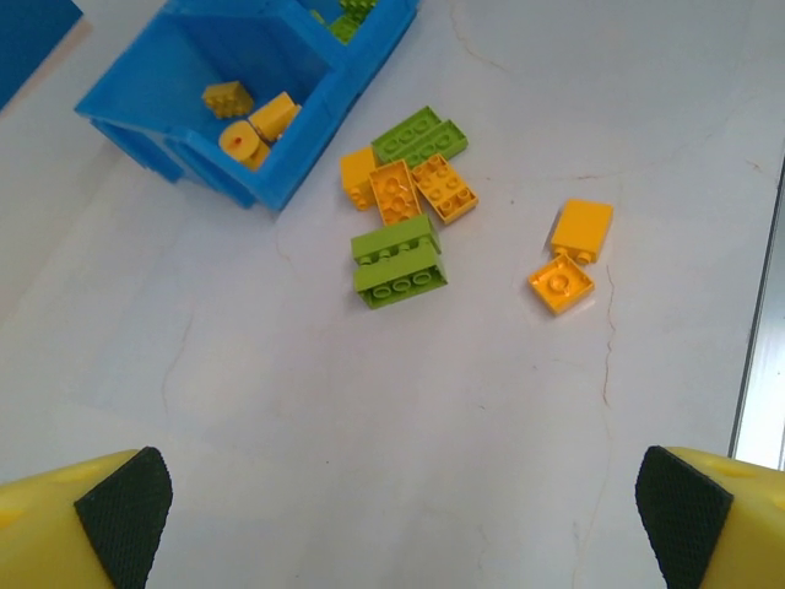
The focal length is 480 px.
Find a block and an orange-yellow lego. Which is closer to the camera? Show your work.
Block: pixel (584, 221), depth ≈ 33.1 cm
Orange-yellow lego: pixel (390, 180), depth ≈ 39.1 cm
Depths: 33.1 < 39.1
Closer to the camera: block
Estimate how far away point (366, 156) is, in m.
0.416
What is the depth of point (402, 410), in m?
0.332
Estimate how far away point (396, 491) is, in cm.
30.9
